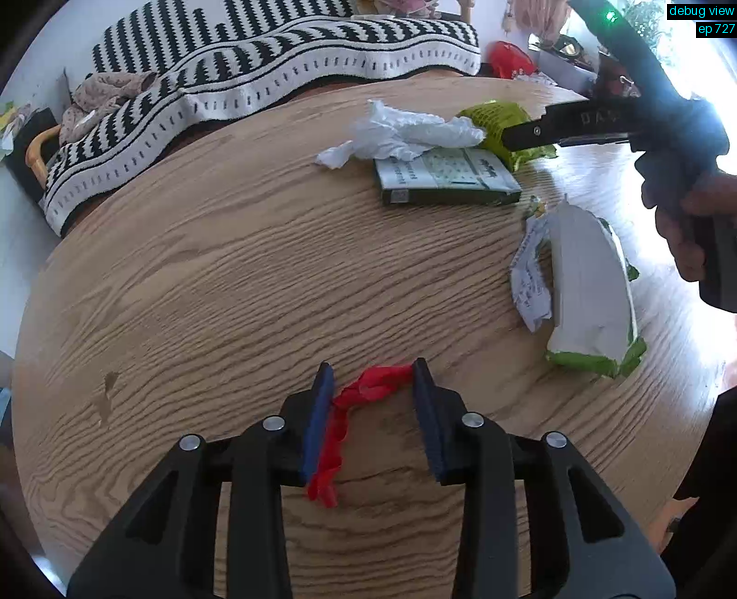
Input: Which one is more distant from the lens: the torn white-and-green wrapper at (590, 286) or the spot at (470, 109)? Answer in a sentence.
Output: Of the torn white-and-green wrapper at (590, 286) and the spot at (470, 109), the one farther from the camera is the spot at (470, 109).
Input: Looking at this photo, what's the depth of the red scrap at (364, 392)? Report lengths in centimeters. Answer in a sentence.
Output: The z-distance from the camera to the red scrap at (364, 392) is 11.3 cm.
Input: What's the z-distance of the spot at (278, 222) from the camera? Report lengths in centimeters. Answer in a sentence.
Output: The distance between the lens and the spot at (278, 222) is 18.0 cm.
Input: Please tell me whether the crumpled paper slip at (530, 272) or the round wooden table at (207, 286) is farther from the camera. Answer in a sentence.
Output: Depth comparison of the crumpled paper slip at (530, 272) and the round wooden table at (207, 286): the farther is the round wooden table.
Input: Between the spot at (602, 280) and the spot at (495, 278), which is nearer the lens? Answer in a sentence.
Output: The nearer to the camera, of the spot at (495, 278) and the spot at (602, 280), is the spot at (602, 280).
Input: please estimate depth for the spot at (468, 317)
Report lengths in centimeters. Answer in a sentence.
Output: From where the picture was taken, the spot at (468, 317) is about 14.2 cm away.
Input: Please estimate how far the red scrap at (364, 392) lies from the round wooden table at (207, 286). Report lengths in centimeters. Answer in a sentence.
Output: In the real scene, the red scrap at (364, 392) and the round wooden table at (207, 286) are separated by 11.9 cm, point to point.
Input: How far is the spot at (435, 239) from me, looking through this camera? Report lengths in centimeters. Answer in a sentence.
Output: Relative to the camera, the spot at (435, 239) sits at a depth of 16.7 cm.
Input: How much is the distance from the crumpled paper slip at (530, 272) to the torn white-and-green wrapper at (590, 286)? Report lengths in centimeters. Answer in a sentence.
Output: The direct distance between the crumpled paper slip at (530, 272) and the torn white-and-green wrapper at (590, 286) works out to 3.5 cm.
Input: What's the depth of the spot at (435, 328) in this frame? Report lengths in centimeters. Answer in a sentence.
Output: The camera is separated from the spot at (435, 328) by 14.0 cm.
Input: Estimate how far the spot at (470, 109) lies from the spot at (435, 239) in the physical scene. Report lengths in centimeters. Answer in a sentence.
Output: The direct distance between the spot at (435, 239) and the spot at (470, 109) works out to 13.4 cm.
